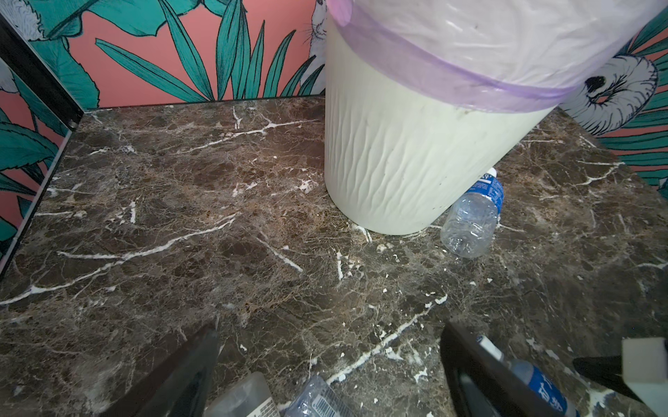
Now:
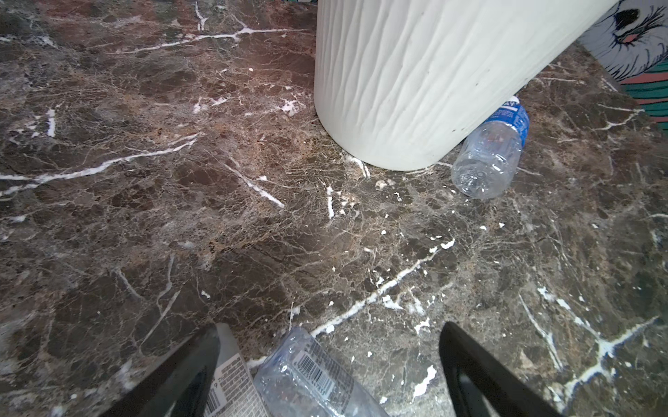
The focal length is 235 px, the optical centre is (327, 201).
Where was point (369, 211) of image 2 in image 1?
[372, 272]
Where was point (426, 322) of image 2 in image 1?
[424, 372]
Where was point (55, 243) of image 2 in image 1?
[135, 307]
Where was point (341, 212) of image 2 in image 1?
[349, 273]
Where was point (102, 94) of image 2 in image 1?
[167, 187]
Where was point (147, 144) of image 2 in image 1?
[199, 224]
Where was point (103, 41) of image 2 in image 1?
[167, 144]
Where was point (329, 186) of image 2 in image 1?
[338, 251]
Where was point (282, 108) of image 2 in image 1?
[299, 187]
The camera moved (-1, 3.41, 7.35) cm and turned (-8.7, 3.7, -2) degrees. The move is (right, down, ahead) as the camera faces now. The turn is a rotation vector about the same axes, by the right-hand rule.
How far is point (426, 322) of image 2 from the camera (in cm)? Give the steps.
In image 1: (424, 372)
Lens distortion: small, but non-square pixels can throw off triangulation
Estimated depth ≈ 23.7 cm
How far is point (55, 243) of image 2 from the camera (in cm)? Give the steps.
In image 1: (135, 307)
Lens distortion: small
Corrected for the turn = (135, 307) rotated by (8.7, -3.7, 2) degrees = (117, 264)
Disparity in x = 117 − 55 = 62 px
Pixels from centre = 117 − 327 = -210 px
Depth = (focal length × move right − pixels from centre × move ahead) / disparity = (235 × (-1) − (-210) × 7.35) / 62 = (-235 − (-1543.5)) / 62 = 1308.5 / 62 = 21.1 cm
